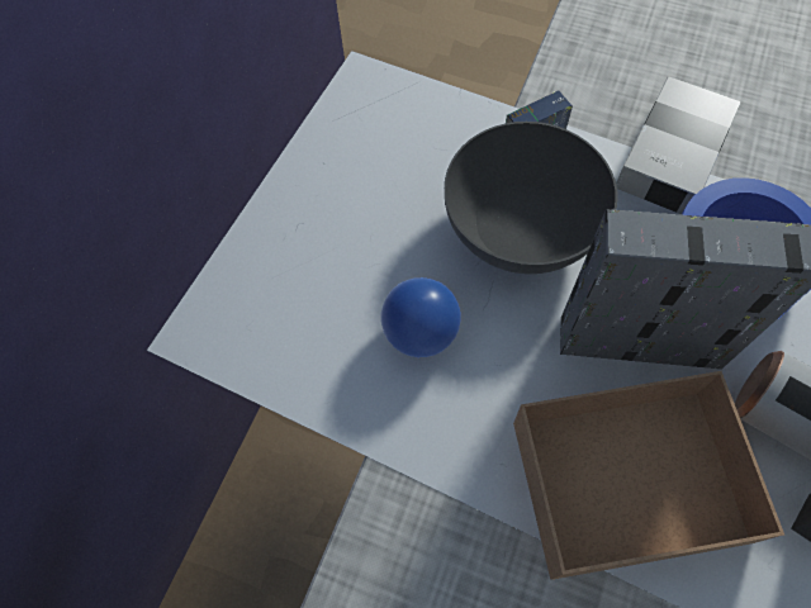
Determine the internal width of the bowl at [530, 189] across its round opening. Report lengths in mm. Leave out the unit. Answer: 122
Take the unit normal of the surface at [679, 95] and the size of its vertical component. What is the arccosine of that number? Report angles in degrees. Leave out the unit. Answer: 0
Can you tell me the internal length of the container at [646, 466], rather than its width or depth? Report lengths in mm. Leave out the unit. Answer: 130
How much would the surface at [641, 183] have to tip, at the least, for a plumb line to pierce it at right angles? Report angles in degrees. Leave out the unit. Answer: 90
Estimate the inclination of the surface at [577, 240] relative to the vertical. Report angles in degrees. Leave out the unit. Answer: 44
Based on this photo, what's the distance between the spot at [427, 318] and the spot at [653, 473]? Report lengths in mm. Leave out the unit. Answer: 184
